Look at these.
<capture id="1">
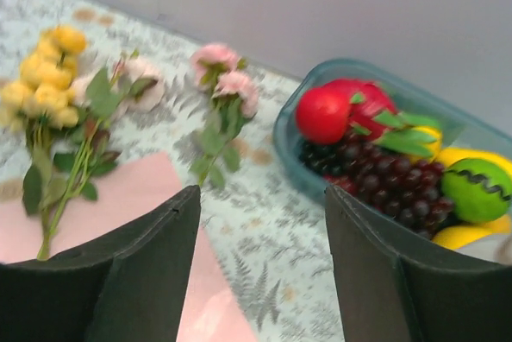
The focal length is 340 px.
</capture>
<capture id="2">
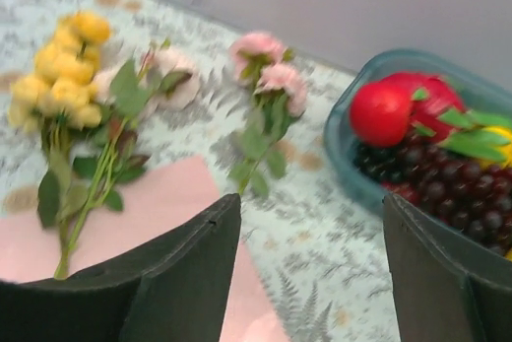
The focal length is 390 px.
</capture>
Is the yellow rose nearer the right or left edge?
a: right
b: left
b
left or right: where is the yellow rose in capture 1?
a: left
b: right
a
